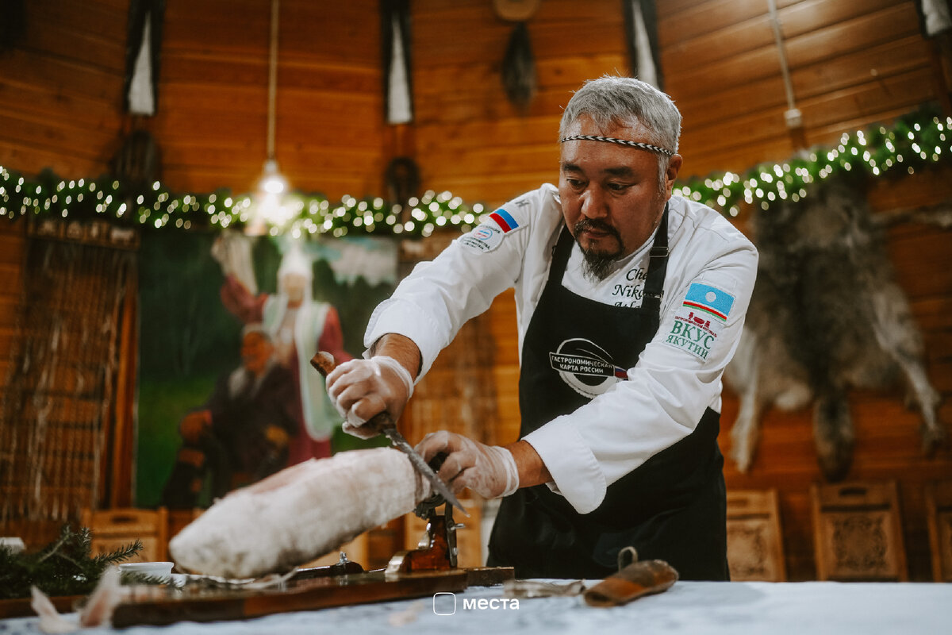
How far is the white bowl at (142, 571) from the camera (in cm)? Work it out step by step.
Endpoints: (118, 567), (173, 567)
Real size ≈ 12.2 cm
Apparent size = 173 - 118 = 55 px
Focal length ≈ 660 px
Distance from the camera = focal length × real size / apparent size = 660 × 12.2 / 55 = 146.4 cm
